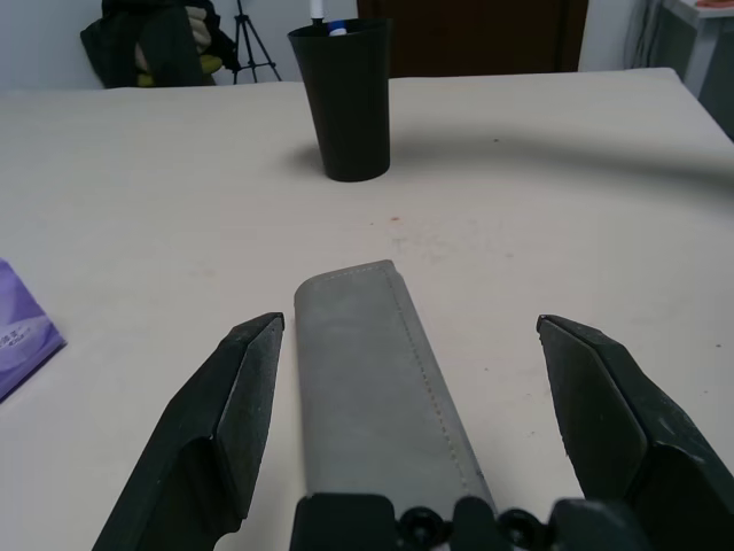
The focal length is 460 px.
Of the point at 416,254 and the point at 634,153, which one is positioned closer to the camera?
the point at 416,254

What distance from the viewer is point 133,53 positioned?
1.529 metres

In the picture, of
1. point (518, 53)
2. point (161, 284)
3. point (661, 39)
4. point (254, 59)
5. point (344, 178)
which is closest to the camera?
point (161, 284)

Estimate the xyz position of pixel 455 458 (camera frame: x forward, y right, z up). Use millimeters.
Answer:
(147, 29, -59)

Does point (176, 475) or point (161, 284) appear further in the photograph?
point (161, 284)

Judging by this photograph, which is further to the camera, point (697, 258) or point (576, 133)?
point (576, 133)

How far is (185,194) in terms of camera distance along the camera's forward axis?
1.334ft

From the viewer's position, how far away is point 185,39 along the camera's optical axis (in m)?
1.512

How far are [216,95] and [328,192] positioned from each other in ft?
1.503

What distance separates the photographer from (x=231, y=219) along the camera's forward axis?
357 millimetres

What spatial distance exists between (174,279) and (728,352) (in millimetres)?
307

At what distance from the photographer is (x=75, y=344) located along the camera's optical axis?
253 mm

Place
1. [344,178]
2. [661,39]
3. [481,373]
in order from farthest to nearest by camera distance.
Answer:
[661,39]
[344,178]
[481,373]

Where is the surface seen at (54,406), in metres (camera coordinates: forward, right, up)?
(0.217, -0.153, -0.063)

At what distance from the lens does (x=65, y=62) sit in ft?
4.876

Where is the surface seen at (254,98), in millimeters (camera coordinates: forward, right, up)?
(676, -172, 274)

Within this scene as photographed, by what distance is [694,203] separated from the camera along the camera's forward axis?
0.982 ft

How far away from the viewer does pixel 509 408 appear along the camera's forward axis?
0.189 metres

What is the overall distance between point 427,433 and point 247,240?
220 millimetres

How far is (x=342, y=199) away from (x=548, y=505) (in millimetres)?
267

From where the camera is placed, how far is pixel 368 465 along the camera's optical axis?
5.76 inches

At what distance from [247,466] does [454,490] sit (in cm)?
7.6

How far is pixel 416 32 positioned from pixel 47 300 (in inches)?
76.98
